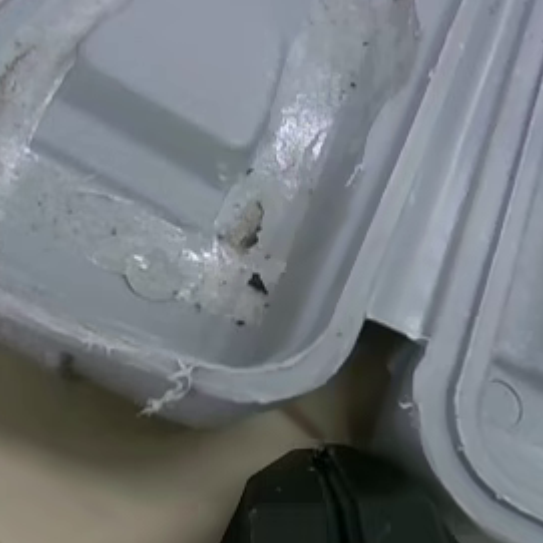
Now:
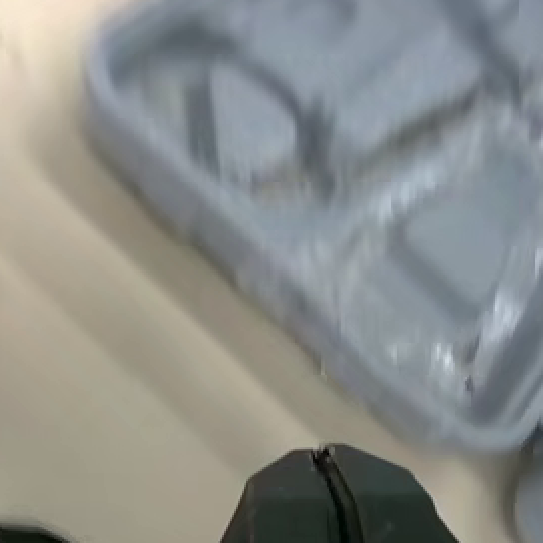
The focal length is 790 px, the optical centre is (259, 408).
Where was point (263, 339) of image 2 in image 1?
out of view
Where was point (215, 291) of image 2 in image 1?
hidden
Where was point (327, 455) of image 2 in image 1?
on the gripper
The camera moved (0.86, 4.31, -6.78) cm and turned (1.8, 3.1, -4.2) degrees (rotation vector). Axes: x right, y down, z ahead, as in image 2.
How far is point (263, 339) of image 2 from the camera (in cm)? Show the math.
Same point in image 1: out of view, so can't triangulate
Estimated depth ~ 16.8 cm
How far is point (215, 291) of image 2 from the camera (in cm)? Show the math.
Same point in image 1: hidden, so can't triangulate
Estimated depth ~ 16.8 cm
